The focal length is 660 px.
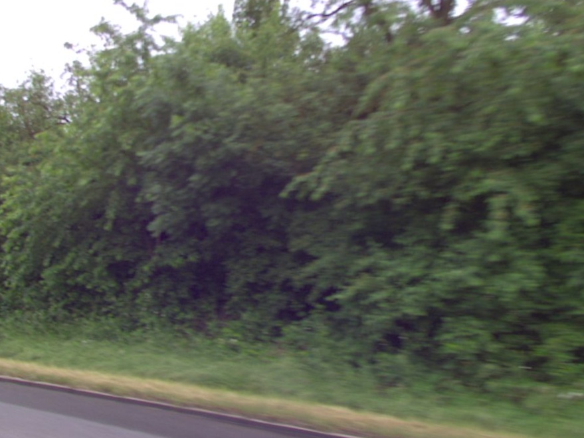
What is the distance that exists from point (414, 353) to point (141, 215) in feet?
23.3

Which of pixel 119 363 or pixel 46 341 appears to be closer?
pixel 119 363

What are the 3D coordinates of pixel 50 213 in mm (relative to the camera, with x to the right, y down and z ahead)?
(-5929, -164, 15672)

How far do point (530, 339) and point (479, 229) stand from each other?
68.4 inches

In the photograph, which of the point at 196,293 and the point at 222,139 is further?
the point at 196,293

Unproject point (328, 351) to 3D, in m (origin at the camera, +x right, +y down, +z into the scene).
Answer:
(0.56, 2.09, 10.93)

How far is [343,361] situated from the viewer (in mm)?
10737

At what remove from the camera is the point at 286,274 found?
43.4 feet

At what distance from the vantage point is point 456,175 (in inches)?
402

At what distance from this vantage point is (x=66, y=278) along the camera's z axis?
15.7m

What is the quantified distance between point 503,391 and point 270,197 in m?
6.43

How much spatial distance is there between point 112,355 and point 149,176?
4.43 meters

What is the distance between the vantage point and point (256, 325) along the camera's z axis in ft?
44.3

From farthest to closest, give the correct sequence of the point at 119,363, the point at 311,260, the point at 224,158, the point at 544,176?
the point at 311,260 > the point at 224,158 > the point at 119,363 > the point at 544,176

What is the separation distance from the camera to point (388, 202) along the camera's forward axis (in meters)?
11.3

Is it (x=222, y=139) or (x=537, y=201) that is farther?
(x=222, y=139)

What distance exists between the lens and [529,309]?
9.98 meters

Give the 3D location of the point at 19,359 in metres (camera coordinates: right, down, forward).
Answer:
(-5.36, 2.69, 12.30)

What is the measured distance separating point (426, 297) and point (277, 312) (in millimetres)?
4032

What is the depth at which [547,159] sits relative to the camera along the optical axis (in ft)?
34.4

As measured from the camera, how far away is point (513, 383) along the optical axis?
9.03m

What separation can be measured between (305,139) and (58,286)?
711 cm

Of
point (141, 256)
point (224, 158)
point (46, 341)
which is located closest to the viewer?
point (224, 158)
